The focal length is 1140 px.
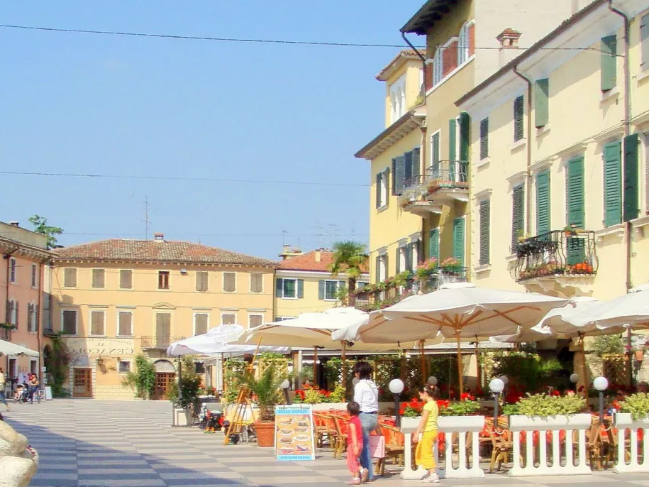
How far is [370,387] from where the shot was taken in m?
14.5

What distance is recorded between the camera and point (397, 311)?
17117 millimetres

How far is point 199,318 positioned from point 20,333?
12.6 meters

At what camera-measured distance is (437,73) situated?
123 feet

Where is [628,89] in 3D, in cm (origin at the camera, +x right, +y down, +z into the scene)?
(642, -325, 2400)

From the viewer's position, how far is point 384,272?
1722 inches

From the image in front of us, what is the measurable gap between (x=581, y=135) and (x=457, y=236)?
31.0ft

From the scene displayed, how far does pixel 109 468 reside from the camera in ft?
55.9

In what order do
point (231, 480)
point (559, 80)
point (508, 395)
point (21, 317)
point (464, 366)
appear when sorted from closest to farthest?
point (231, 480)
point (508, 395)
point (559, 80)
point (464, 366)
point (21, 317)

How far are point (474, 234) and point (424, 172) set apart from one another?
12.9 feet

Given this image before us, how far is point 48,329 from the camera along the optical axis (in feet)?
253

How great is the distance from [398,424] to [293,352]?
862 inches

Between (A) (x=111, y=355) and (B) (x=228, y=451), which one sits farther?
(A) (x=111, y=355)

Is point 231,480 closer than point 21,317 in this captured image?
Yes

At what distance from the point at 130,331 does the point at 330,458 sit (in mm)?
60999

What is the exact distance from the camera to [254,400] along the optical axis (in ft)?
75.4

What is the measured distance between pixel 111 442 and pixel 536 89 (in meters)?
13.5

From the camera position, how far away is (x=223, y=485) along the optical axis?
1428 centimetres

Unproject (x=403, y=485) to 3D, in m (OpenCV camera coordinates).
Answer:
(0.98, 3.00, 14.12)

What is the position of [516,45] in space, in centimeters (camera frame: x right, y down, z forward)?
(562, -577, 3330)

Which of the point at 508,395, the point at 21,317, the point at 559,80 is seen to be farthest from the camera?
the point at 21,317

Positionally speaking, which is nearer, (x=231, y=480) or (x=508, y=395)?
(x=231, y=480)

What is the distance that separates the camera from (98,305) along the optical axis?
78.4 meters
